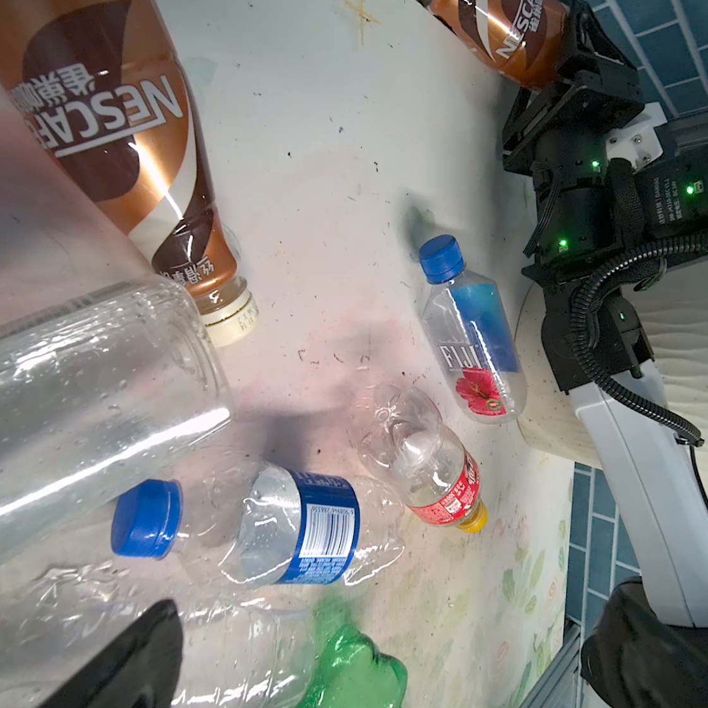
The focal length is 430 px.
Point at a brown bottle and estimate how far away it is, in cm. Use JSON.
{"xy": [59, 16], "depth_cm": 12.9}
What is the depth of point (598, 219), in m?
0.299
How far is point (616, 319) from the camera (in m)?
0.301
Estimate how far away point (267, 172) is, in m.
0.243
